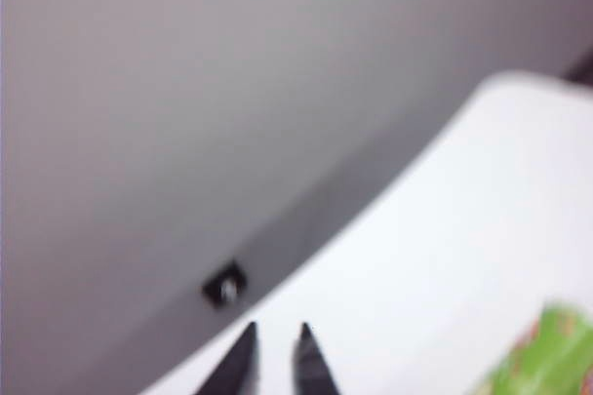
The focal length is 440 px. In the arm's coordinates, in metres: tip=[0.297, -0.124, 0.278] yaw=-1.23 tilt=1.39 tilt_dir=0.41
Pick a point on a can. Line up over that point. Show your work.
Can: pixel (567, 356)
Where the gripper would land: below the picture
Offset right in the picture ~ 0.097 m
Offset up in the picture ~ 0.114 m
Picture right, in the arm's axes = (cos(yaw), sin(yaw)) = (cos(-1.23), sin(-1.23)) = (0.334, -0.942)
Picture up, in the arm's axes = (-sin(yaw), cos(yaw)) = (0.942, 0.334)
Move = offset right * picture right + offset up * picture up = 0.097 * (0.334, -0.942) + 0.114 * (0.942, 0.334) = (0.140, -0.053) m
Goal = tip + move = (0.297, -0.124) + (0.140, -0.053) = (0.437, -0.177) m
Length of the move = sqrt(0.140**2 + (-0.053)**2) = 0.150 m
Already lined up (within 0.02 m)? 0.150 >= 0.02, so no
